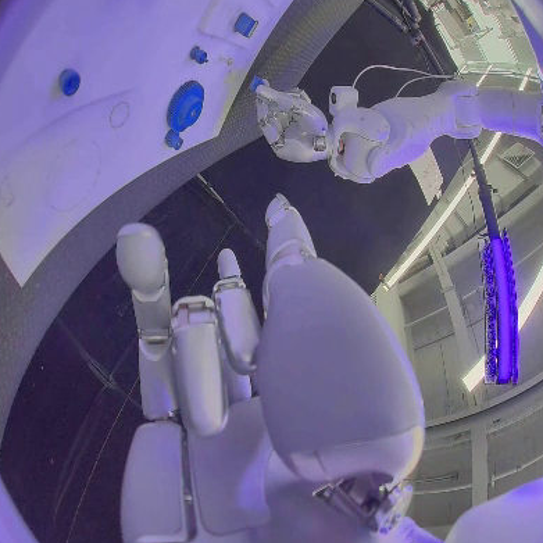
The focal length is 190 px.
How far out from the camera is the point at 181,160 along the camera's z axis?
1.003ft

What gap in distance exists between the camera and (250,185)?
0.985m

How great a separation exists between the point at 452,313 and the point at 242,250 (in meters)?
2.436

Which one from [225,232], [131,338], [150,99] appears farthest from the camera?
[225,232]

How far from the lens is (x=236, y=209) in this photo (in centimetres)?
101.1

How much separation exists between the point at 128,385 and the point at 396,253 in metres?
1.558

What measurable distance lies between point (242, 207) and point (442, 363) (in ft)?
10.317

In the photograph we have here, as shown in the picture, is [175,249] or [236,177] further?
[236,177]

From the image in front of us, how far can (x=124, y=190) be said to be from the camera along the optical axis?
203mm

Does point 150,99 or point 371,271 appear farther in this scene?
point 371,271

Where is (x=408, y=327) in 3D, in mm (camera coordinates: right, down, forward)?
(2200, 699, 2445)

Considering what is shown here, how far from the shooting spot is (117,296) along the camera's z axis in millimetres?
569

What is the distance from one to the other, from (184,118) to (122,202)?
0.410ft

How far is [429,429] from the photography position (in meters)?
1.120

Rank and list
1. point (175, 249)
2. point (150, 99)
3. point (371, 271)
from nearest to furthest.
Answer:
point (150, 99)
point (175, 249)
point (371, 271)

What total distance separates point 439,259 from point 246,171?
289.2 centimetres

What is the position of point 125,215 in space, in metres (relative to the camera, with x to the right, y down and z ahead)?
(-0.227, -0.071, 0.238)

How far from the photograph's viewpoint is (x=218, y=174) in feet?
3.118

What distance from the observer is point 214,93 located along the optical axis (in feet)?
0.818

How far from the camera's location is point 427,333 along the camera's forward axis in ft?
7.412

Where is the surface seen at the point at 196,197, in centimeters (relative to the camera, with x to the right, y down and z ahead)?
(-36.5, -28.7, 84.9)

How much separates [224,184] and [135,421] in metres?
0.979

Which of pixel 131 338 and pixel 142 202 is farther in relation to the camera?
pixel 131 338
